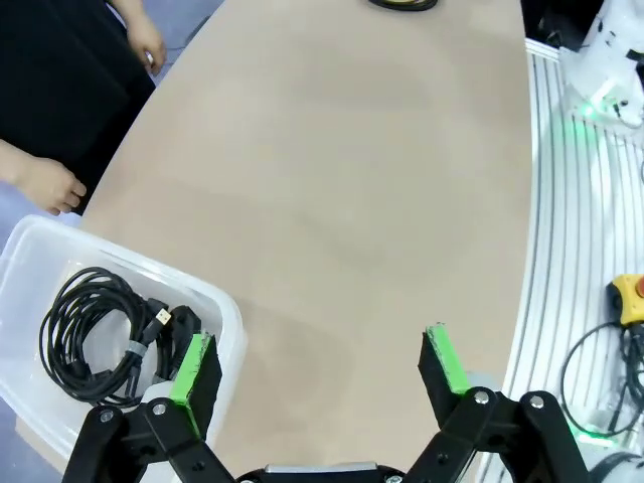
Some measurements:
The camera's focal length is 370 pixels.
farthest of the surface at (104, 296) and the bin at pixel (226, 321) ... the surface at (104, 296)
